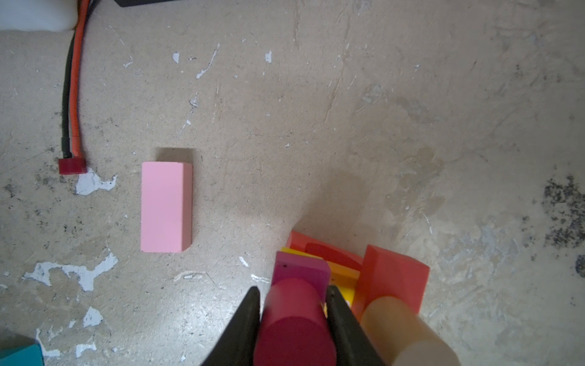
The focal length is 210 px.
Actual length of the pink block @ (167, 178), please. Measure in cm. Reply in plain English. Estimated 6.0 cm.
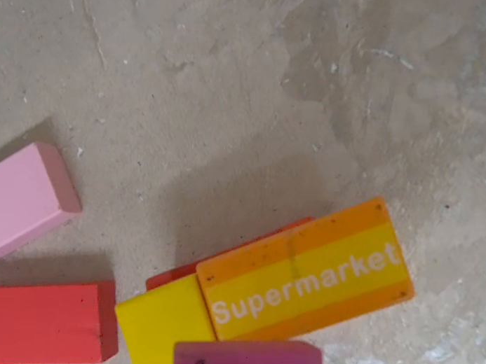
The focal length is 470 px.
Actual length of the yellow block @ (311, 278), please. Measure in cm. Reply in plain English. Estimated 5.7 cm.
